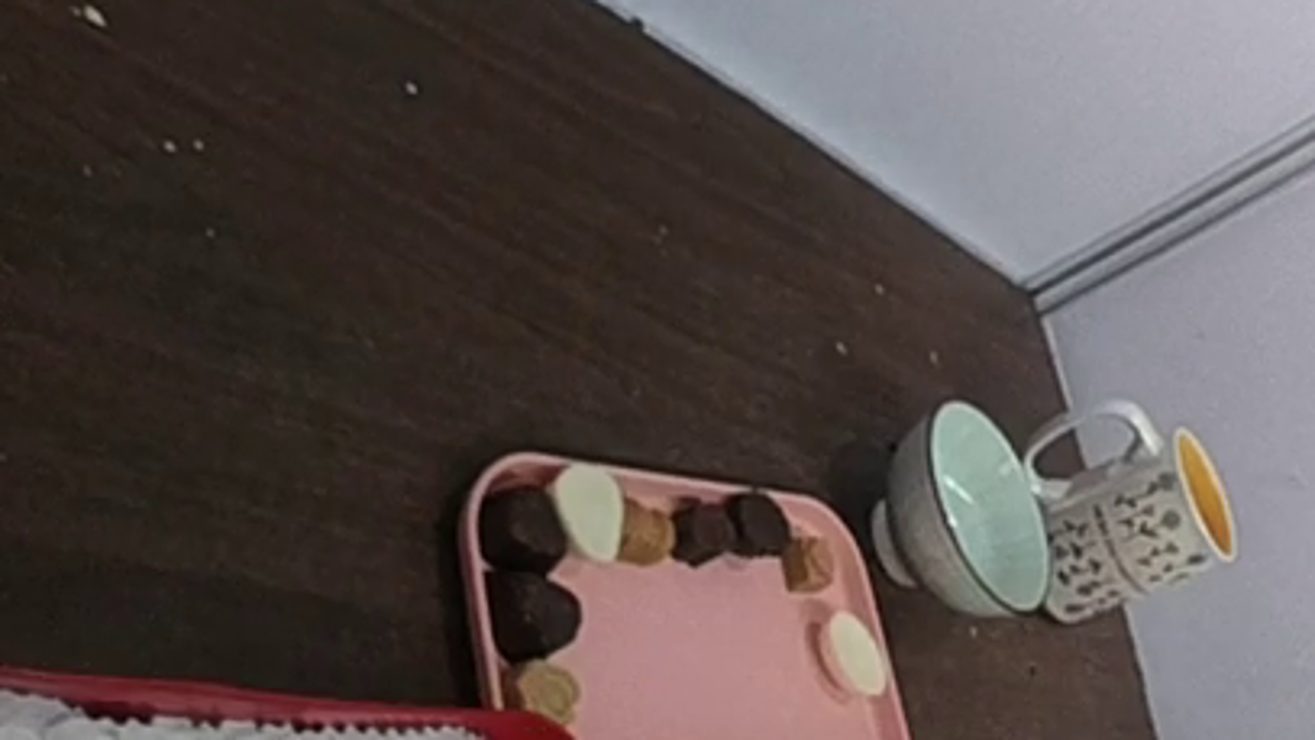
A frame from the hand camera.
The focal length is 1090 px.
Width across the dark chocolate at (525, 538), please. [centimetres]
2.8 centimeters
